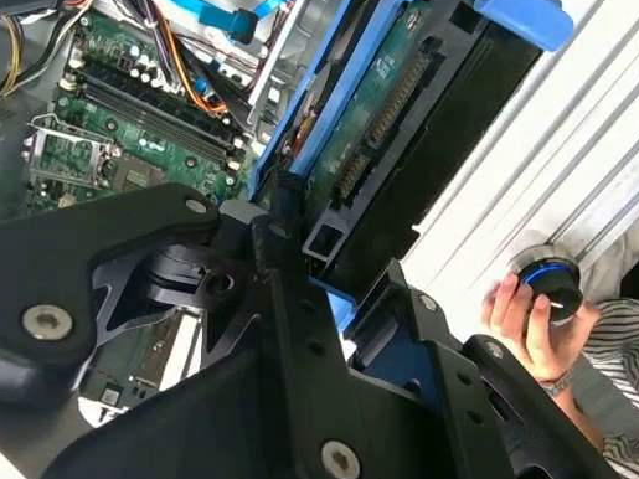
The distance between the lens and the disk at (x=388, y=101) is 0.113 meters.
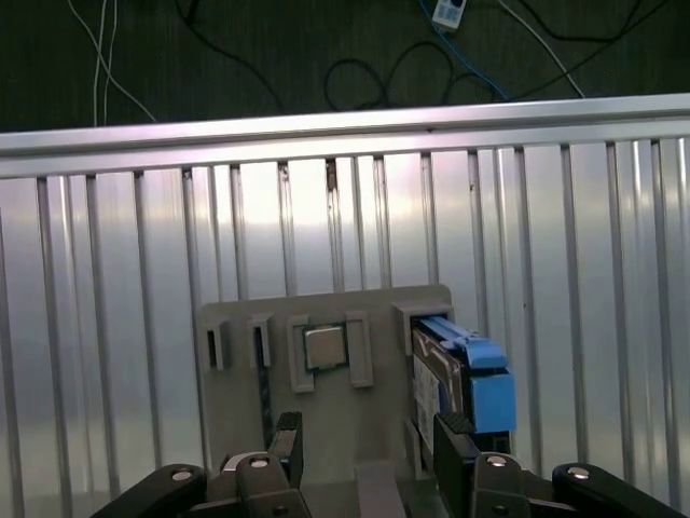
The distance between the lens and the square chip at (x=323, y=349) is 0.339 meters.
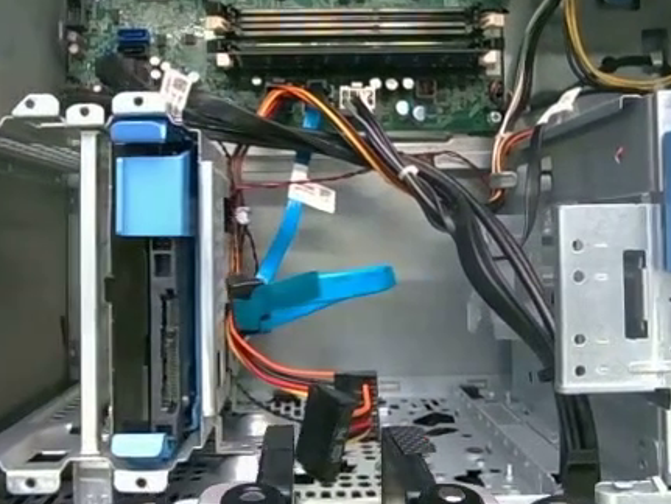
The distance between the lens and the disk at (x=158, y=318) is 0.205 meters.
